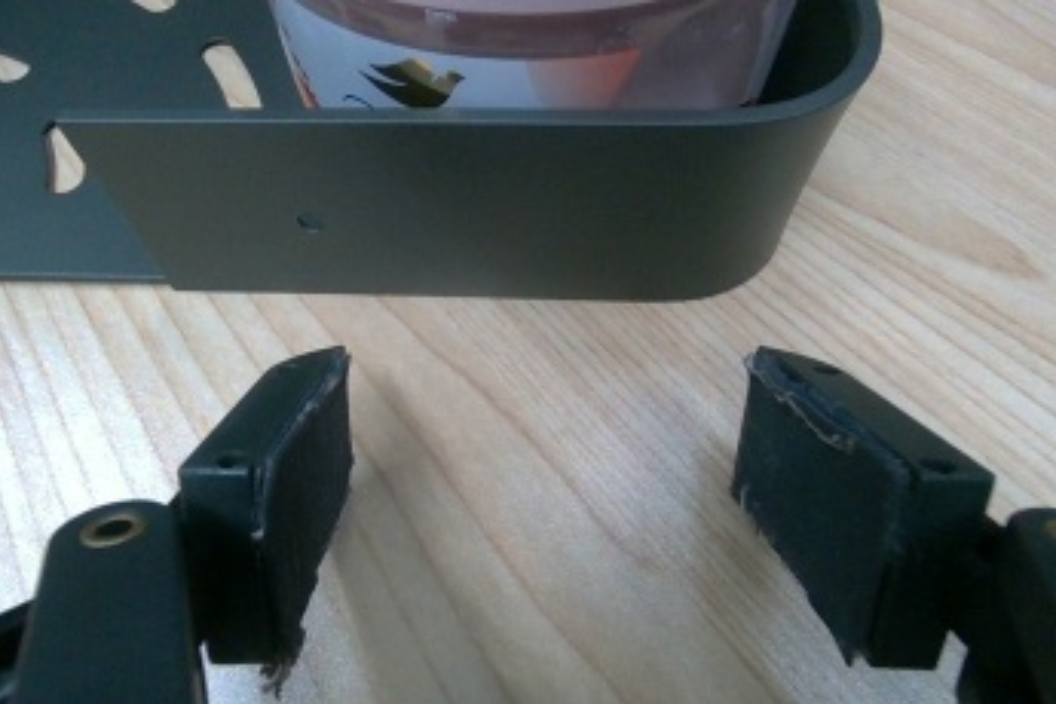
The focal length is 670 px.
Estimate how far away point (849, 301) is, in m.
0.12
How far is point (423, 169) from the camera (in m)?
0.10
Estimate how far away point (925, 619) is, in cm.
6.5
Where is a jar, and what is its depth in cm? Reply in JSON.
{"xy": [521, 47], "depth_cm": 8.5}
